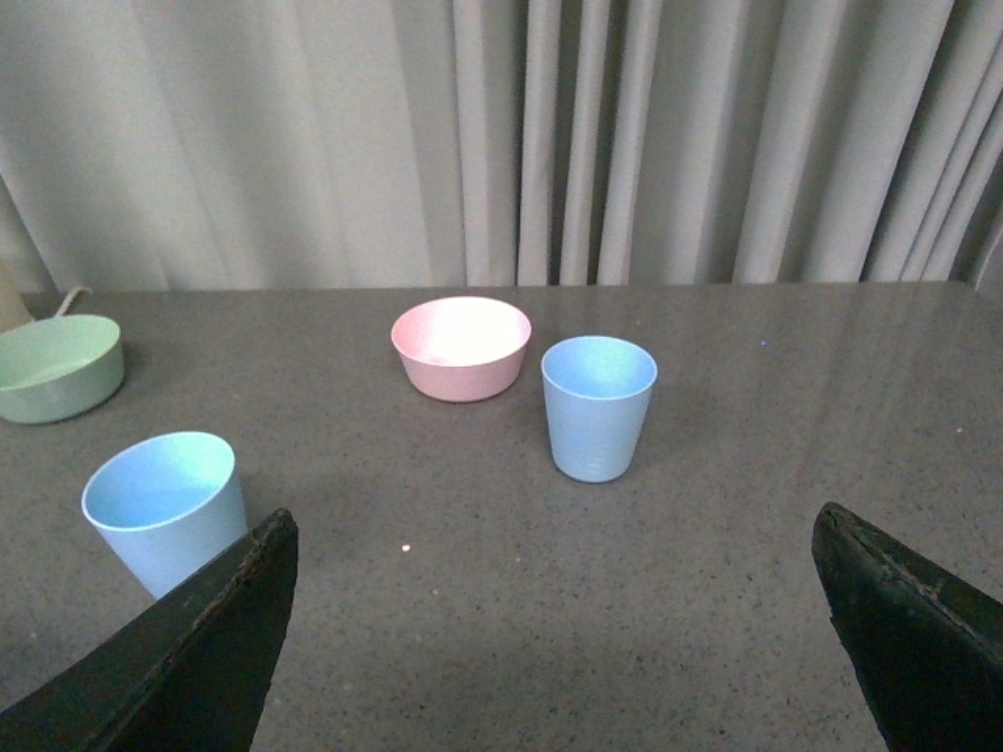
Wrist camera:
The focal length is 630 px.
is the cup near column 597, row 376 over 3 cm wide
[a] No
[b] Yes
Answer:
[b]
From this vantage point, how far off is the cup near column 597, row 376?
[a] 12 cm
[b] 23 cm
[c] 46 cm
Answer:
[c]
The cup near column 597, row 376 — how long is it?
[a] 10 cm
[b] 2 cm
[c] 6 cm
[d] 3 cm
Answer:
[a]
